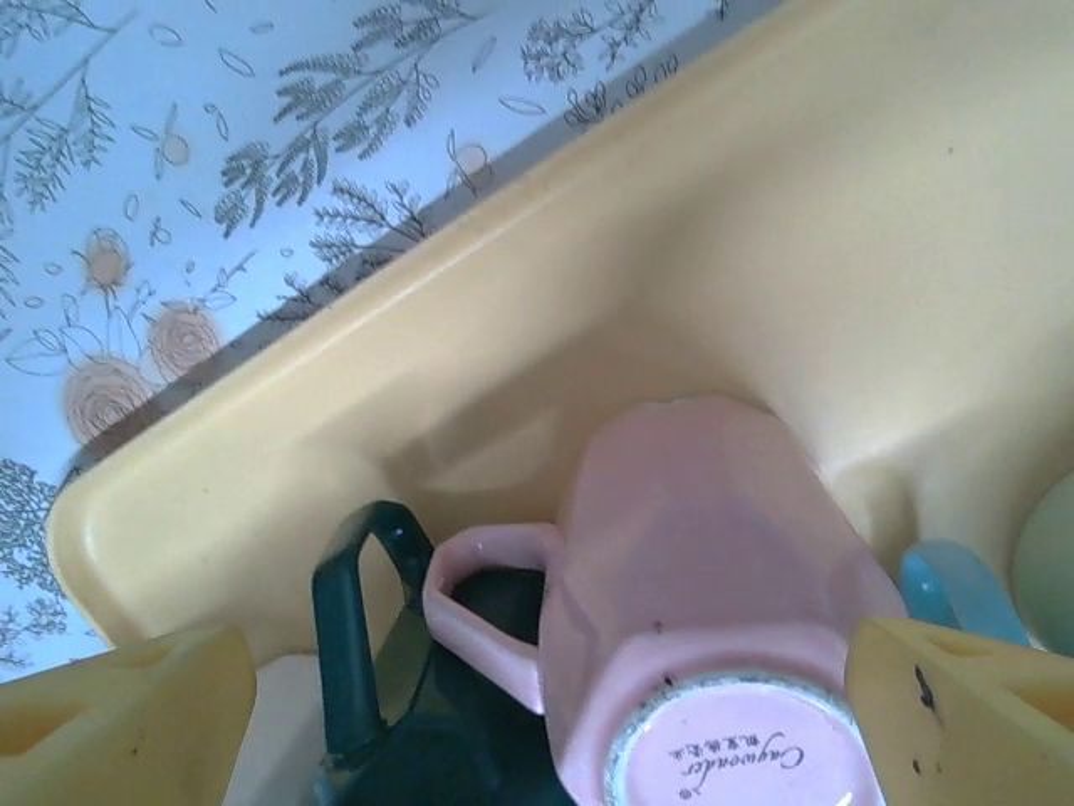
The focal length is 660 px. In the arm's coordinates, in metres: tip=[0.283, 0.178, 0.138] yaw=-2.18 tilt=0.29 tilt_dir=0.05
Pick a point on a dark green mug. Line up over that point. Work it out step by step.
Dark green mug: at (361, 672)
Where the gripper would land: (595, 492)
Gap right in the image ≈ -0.054 m
Gap up in the image ≈ -0.041 m
Image right, in the arm's axes = (cos(yaw), sin(yaw)) = (cos(-2.18), sin(-2.18)) = (-0.572, -0.820)
Image up, in the arm's axes = (-sin(yaw), cos(yaw)) = (0.820, -0.572)
Move = gap right * image right + gap up * image up = -0.054 * (-0.572, -0.820) + (-0.041) * (0.820, -0.572) = (-0.003, 0.068) m
Target = tip + move = (0.283, 0.178) + (-0.003, 0.068) = (0.280, 0.246) m
Distance to move = sqrt((-0.003)^2 + 0.068^2) = 0.068 m
Already lined up (within 0.02 m)? 0.068 >= 0.02, so no
